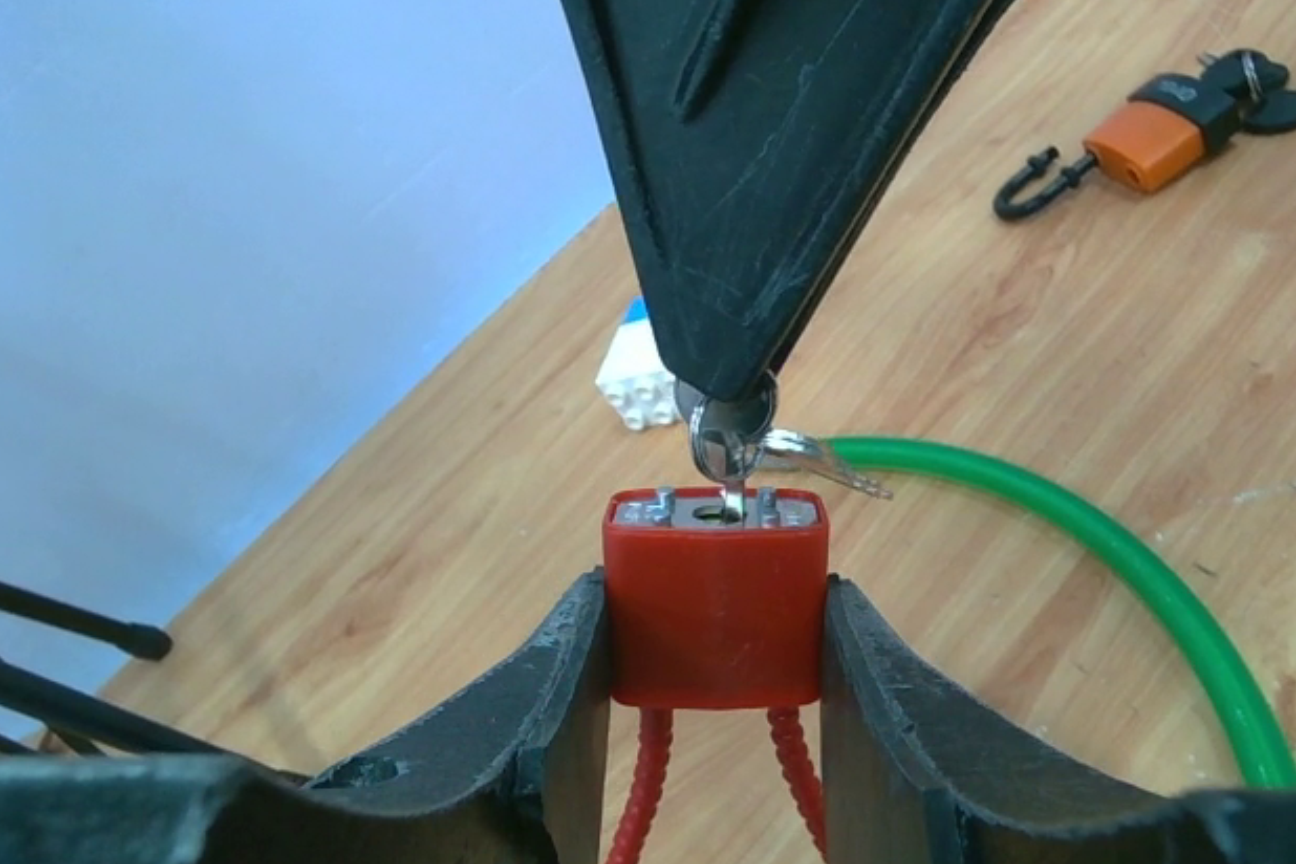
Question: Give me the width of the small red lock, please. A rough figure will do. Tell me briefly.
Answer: The small red lock: about 3 cm.

